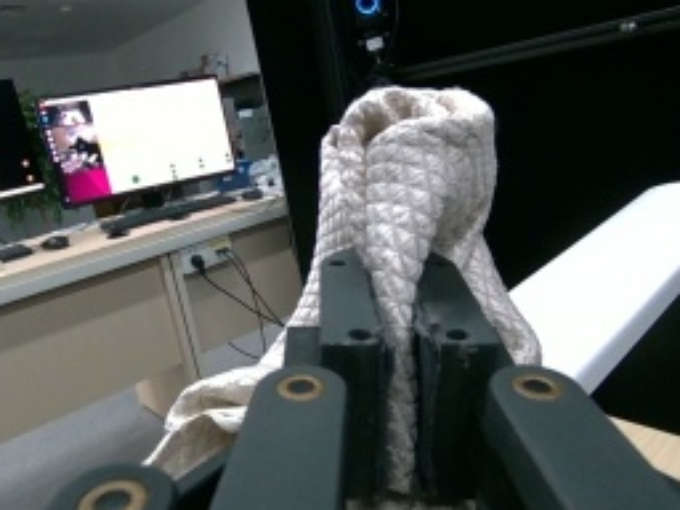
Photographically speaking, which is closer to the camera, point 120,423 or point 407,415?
point 407,415

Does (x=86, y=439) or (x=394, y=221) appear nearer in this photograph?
(x=394, y=221)

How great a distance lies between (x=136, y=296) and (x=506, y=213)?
1037mm

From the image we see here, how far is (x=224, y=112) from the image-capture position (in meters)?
2.06

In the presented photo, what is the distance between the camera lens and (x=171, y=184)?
2.01 m

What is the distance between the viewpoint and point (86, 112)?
184.5 cm

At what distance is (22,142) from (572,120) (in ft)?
5.21

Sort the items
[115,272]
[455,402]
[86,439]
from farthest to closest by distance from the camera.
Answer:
[86,439] → [115,272] → [455,402]

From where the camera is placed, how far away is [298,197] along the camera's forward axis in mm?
1601

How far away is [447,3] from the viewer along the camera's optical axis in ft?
4.33

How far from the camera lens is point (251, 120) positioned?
579.4 cm

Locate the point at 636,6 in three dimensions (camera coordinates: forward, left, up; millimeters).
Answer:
(1052, -542, 455)

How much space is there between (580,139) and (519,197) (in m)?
0.19

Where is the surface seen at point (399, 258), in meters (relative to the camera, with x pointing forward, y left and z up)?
(0.100, -0.010, -0.001)

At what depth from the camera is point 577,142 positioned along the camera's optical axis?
1.20 metres

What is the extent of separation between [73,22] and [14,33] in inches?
22.74

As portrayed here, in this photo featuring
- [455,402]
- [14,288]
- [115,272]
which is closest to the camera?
[455,402]

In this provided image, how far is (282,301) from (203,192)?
530 mm

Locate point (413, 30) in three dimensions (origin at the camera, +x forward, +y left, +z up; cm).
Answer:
(140.7, -17.8, 54.8)

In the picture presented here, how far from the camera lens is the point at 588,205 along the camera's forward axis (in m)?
1.22

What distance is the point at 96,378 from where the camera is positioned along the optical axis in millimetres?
1606

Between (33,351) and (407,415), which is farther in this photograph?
(33,351)

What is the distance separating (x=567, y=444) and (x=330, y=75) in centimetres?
154.6
